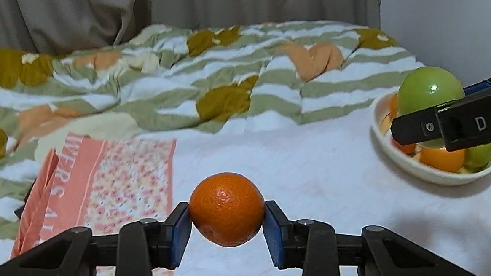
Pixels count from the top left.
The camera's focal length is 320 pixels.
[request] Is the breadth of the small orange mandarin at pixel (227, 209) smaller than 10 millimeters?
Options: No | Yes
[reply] No
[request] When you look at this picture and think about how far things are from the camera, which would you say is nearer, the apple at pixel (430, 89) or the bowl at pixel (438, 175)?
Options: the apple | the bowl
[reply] the apple
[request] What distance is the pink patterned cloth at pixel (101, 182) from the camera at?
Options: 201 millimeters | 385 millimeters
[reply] 385 millimeters
